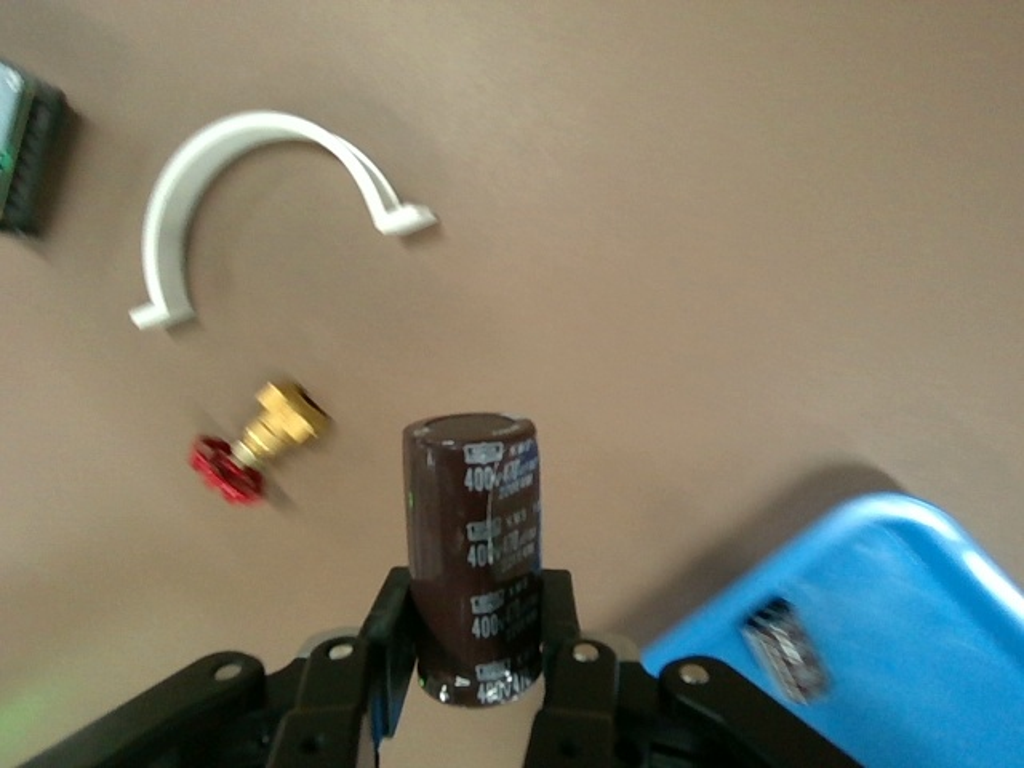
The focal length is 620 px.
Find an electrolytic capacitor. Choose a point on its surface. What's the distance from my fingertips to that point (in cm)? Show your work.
Where the fingertips would meet: at (478, 625), depth ~ 16.4 cm
Electrolytic capacitor: at (471, 576), depth ~ 13.1 cm
Ahead = object depth - fingertip depth = 13.1 - 16.4 = -3.3 cm
Right of the fingertips ~ 0.1 cm
Down from the fingertips ~ -2.3 cm
Total distance = sqrt(ahead**2 + right**2 + down**2) = sqrt((-3.3)**2 + 0.1**2 + (-2.3)**2) = 4.0 cm
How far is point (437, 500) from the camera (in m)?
0.130
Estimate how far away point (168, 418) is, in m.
0.414
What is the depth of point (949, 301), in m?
0.315
